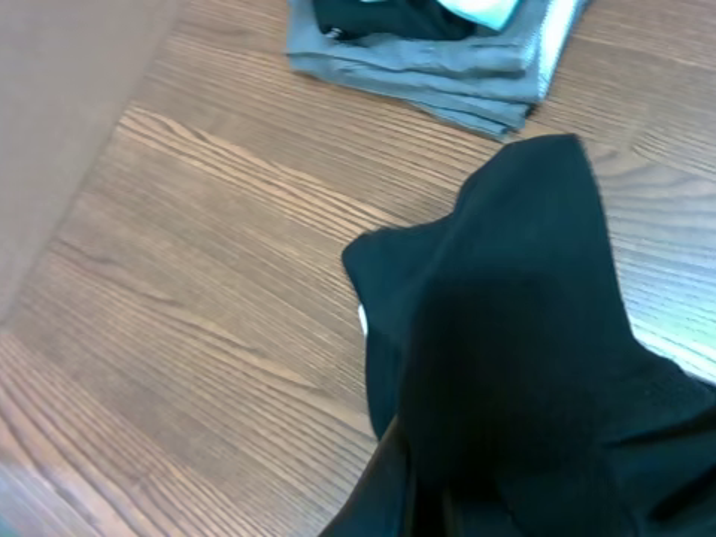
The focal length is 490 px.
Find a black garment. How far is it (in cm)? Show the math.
Location: (424, 21)
Endpoints: (316, 20), (464, 20)
Span in the image = 464 - 316 = 148 px
Physical span ≈ 12.1 cm
Depth = focal length × physical span / span in the image = 490 × 12.1 / 148 = 40.1 cm
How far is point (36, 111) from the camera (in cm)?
47.0
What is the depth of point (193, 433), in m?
0.434
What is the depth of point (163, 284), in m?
0.477
